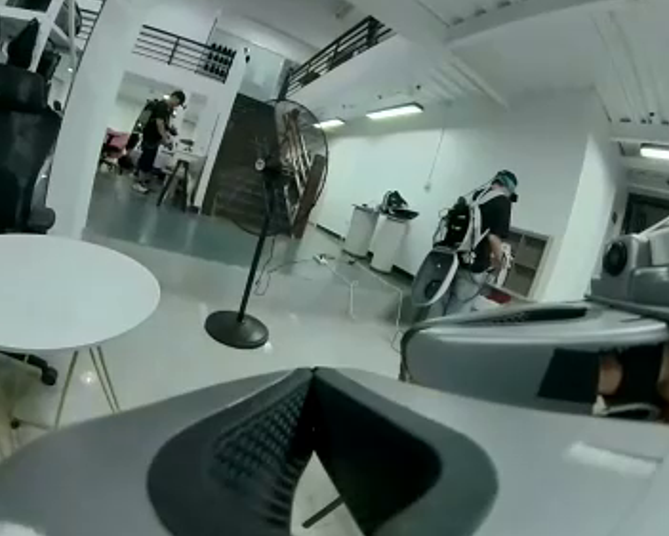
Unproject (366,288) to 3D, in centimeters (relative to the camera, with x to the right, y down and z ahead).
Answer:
(30.5, 20.0, 272.8)

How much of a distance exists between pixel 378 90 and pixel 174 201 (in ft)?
11.295

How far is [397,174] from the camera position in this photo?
430.7 cm

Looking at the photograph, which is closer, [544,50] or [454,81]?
[544,50]

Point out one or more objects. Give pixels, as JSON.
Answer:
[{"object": "standing fan", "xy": [281, 195]}]

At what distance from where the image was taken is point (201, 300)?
1935 millimetres

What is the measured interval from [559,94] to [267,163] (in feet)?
10.096

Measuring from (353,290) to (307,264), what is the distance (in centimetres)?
58.0

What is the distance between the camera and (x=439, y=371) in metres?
0.109

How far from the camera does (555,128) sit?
7.623ft

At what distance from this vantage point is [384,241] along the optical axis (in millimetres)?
3902

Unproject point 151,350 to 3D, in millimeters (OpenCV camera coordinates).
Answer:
(-895, 430, 1268)

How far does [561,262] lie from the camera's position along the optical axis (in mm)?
2282

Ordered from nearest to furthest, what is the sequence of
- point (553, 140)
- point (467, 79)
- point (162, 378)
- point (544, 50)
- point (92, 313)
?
point (92, 313), point (162, 378), point (544, 50), point (553, 140), point (467, 79)

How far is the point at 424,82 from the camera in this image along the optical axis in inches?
130.30

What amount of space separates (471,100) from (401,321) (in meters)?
2.962

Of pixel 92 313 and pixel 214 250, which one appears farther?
pixel 214 250

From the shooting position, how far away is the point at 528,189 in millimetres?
2582
